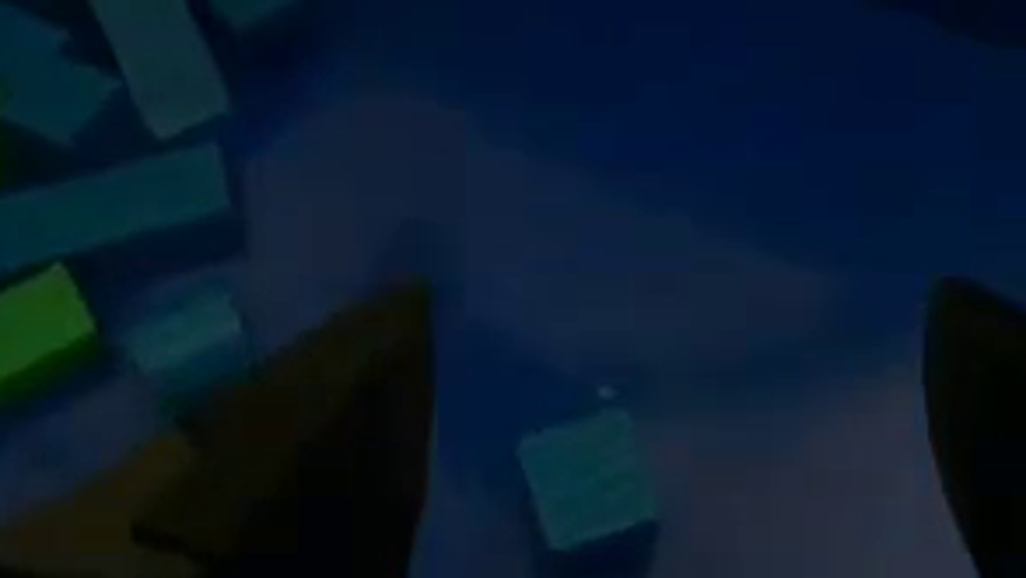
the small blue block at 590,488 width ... 3 cm
